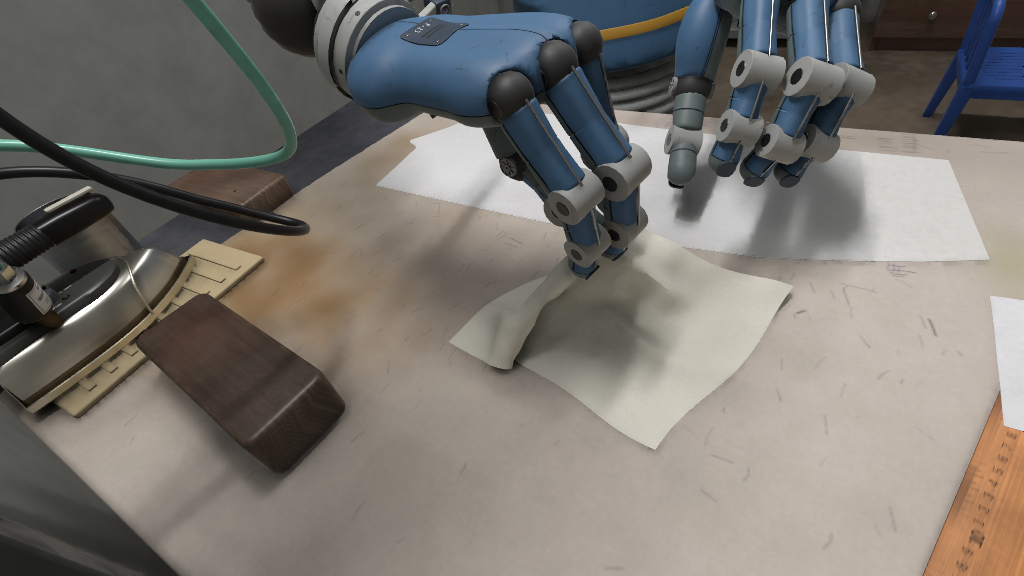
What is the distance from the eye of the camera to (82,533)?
665 mm

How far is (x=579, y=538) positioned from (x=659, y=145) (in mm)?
490

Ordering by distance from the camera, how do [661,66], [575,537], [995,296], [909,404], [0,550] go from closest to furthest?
[0,550] → [575,537] → [909,404] → [995,296] → [661,66]

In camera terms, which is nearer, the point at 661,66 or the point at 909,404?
the point at 909,404

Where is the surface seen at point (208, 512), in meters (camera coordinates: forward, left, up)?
(0.360, 0.231, -0.171)

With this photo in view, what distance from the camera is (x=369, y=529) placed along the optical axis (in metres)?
0.331

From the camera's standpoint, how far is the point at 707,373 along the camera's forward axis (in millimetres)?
368

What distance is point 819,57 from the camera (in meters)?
0.338

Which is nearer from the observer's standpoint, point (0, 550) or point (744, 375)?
point (0, 550)

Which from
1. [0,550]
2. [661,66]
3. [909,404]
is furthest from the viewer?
[661,66]

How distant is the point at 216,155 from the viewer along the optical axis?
2.180m

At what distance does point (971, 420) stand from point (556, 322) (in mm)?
292

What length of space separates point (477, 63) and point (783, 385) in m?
0.312

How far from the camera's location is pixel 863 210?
1.539 ft

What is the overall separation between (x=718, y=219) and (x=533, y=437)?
1.000 feet

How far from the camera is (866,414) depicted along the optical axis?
32.9 centimetres

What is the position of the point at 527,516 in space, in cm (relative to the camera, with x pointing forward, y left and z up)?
(31.9, -1.0, -15.4)

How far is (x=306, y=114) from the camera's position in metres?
2.515

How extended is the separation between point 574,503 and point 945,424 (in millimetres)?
252

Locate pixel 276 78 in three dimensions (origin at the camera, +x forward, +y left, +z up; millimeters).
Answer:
(2330, 1157, 1029)

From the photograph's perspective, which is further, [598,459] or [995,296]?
[995,296]

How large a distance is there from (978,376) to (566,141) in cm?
49.5

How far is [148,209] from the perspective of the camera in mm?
2001
